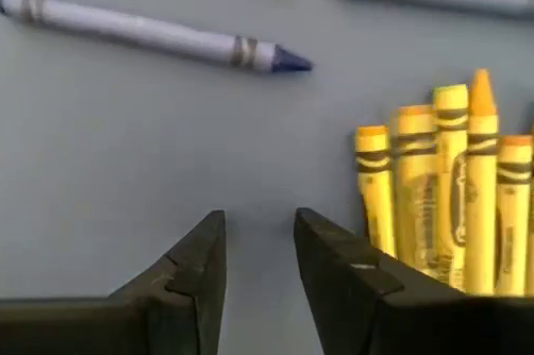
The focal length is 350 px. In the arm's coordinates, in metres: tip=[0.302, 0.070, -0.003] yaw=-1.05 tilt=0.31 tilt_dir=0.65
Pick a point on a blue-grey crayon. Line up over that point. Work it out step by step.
Blue-grey crayon: at (153, 30)
Going straight down, the gripper lands at: (262, 231)
Offset right in the image ≈ -0.032 m
Offset up in the image ≈ 0.059 m
Image right, in the arm's axes = (cos(yaw), sin(yaw)) = (cos(-1.05), sin(-1.05)) = (0.498, -0.867)
Image up, in the arm's axes = (-sin(yaw), cos(yaw)) = (0.867, 0.498)
Move = offset right × image right + offset up × image up = -0.032 × (0.498, -0.867) + 0.059 × (0.867, 0.498) = (0.035, 0.057) m
Target = tip + move = (0.302, 0.070) + (0.035, 0.057) = (0.337, 0.127) m
Distance to move = √(0.035² + 0.057²) = 0.067 m
Lined up before the move (within 0.02 m)? 0.067 ≥ 0.02, so no
